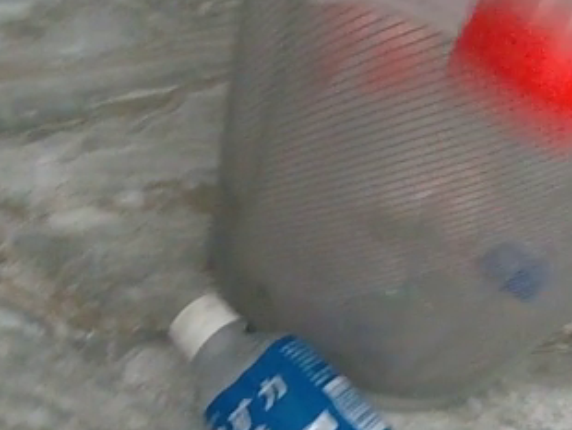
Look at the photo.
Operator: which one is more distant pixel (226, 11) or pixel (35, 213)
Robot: pixel (226, 11)
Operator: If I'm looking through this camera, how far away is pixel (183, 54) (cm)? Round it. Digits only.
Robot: 55
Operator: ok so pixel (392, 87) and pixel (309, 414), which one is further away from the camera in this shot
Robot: pixel (309, 414)
